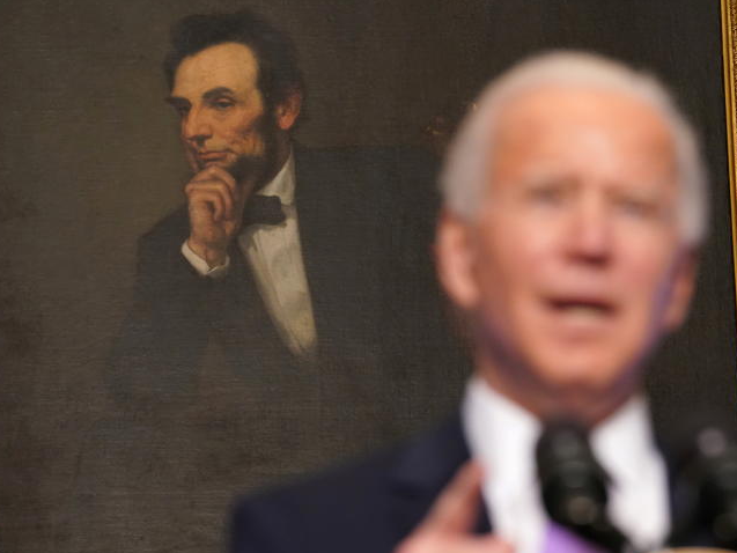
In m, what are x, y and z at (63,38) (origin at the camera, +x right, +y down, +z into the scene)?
(-1.23, -0.96, 12.81)

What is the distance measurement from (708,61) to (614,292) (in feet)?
28.8

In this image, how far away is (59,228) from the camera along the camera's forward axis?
1249 cm

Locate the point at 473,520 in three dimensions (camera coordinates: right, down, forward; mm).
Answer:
(134, 309, 4041)

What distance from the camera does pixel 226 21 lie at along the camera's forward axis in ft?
42.0

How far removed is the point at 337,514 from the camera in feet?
14.1

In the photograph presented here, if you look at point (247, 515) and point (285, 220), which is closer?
point (247, 515)

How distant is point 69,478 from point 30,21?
6.38 ft

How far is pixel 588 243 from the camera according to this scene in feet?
13.5

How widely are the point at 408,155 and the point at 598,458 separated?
8.46 m

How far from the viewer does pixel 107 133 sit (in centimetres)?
1267

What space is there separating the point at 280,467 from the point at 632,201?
801 cm

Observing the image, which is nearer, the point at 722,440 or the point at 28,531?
the point at 722,440

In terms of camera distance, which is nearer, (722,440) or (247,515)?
(722,440)

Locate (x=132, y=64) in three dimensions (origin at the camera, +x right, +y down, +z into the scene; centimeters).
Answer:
(-95, -85, 1276)

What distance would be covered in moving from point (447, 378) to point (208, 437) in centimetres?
95

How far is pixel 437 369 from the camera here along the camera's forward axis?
483 inches

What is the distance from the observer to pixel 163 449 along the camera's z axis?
1211 centimetres

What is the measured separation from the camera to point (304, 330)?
12.4 m

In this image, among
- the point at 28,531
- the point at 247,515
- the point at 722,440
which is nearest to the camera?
the point at 722,440

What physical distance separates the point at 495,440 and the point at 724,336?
27.0ft

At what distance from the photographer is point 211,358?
1225cm

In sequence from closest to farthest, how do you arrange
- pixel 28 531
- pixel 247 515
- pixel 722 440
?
pixel 722 440, pixel 247 515, pixel 28 531
